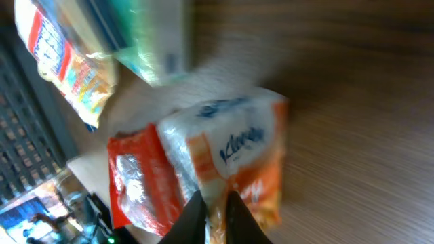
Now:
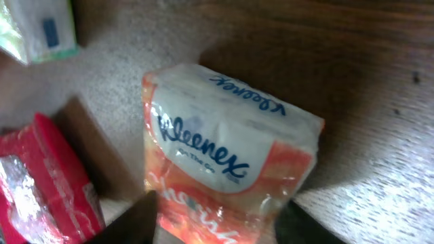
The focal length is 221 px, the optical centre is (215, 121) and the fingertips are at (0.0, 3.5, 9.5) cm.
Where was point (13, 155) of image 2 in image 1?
[129, 154]
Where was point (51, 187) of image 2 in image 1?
[153, 182]
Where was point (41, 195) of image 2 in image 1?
[146, 188]
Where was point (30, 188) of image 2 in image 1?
[139, 180]
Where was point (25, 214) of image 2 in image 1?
[133, 201]
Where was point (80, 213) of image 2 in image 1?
[173, 207]
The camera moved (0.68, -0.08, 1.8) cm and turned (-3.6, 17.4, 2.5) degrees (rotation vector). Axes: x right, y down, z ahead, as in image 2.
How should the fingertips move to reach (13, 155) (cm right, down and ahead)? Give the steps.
In image 1: (129, 154)
Lens distortion: small, but the parallax is too slight for a reliable depth
Depth by eye ≈ 15.1 cm
Right of the camera ≈ -14.0 cm
Down from the camera ≈ 2.4 cm
Offset = (right, down, depth) − fingertips = (-14.0, 2.4, 15.1) − (0.0, 3.5, 9.5) = (-14.0, -1.1, 5.6) cm
Between the fingers? no
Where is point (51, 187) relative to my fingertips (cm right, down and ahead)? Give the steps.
In image 1: (153, 182)
Lens distortion: small, but the parallax is too slight for a reliable depth
Depth by eye ≈ 14.4 cm
Right of the camera ≈ -10.8 cm
Down from the camera ≈ 4.4 cm
Offset = (right, down, depth) − fingertips = (-10.8, 4.4, 14.4) − (0.0, 3.5, 9.5) = (-10.8, 0.9, 4.9) cm
Between the fingers? no
